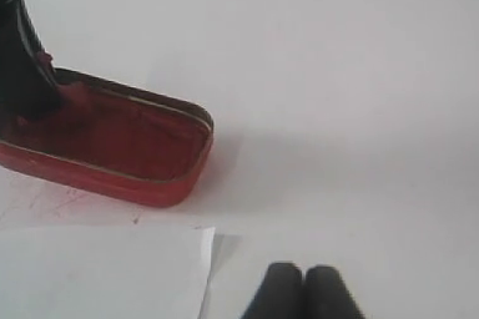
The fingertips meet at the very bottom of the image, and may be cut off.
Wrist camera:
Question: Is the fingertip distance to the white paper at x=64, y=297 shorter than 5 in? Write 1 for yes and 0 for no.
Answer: 0

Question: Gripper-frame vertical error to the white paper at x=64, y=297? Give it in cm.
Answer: down 12.3

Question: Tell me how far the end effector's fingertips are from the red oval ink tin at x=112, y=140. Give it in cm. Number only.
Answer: 30.8

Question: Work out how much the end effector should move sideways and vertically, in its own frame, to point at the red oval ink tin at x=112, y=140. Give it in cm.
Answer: left 12.0; down 6.4

